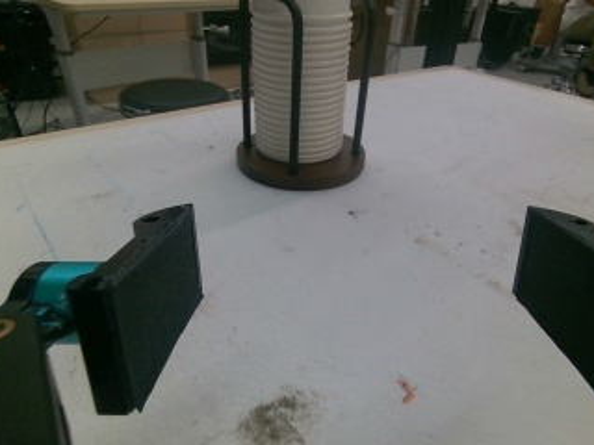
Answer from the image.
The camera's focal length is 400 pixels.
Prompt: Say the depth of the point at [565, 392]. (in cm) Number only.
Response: 16.4

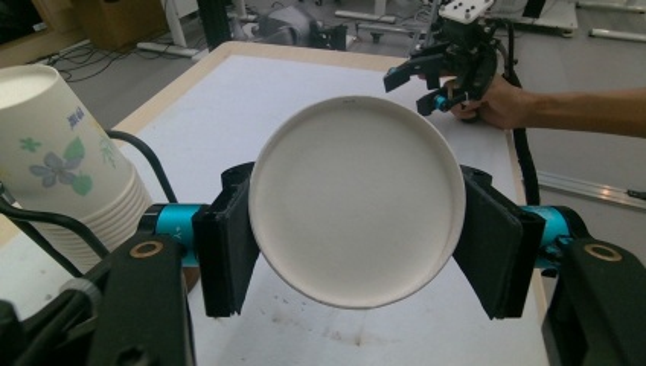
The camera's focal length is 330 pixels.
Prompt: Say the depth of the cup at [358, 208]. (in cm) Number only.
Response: 9.1

